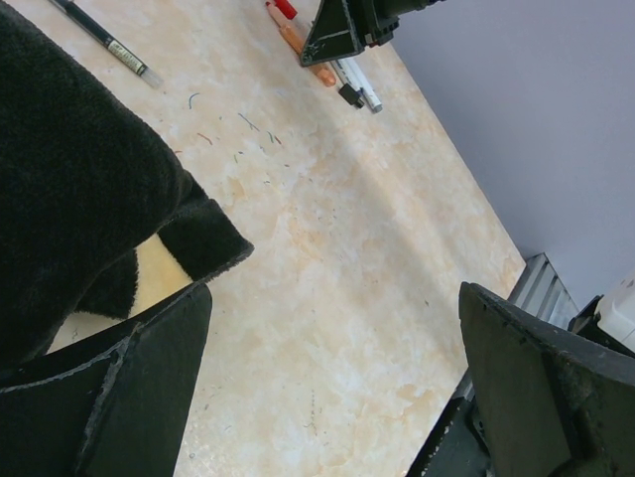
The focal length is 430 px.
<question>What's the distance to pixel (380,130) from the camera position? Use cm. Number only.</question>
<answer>54.2</answer>
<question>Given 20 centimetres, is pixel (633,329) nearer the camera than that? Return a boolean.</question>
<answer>false</answer>
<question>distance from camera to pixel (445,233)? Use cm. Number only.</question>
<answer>54.4</answer>
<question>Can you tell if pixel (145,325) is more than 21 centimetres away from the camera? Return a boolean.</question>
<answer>false</answer>
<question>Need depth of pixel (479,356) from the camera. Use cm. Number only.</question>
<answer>12.5</answer>
